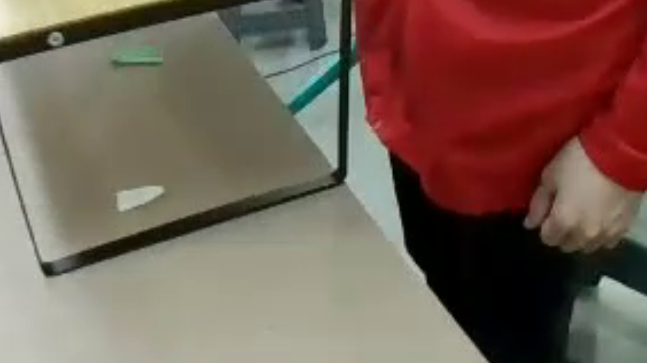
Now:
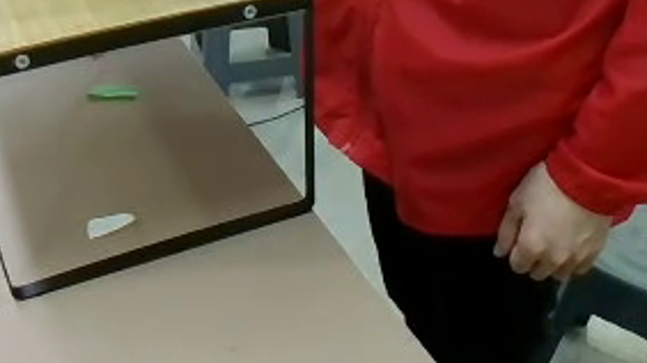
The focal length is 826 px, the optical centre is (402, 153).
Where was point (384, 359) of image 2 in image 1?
[420, 338]
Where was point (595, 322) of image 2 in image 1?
[607, 283]
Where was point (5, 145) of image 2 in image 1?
[29, 114]
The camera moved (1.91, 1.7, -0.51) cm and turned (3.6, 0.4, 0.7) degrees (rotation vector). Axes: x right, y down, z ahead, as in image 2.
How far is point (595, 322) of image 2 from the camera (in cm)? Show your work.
Same point in image 1: (607, 283)
Lens distortion: too large to triangulate
Depth by eye ~ 162.9 cm
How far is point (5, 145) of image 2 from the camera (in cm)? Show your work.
Same point in image 1: (29, 114)
Lens distortion: too large to triangulate
Depth by eye ~ 60.0 cm
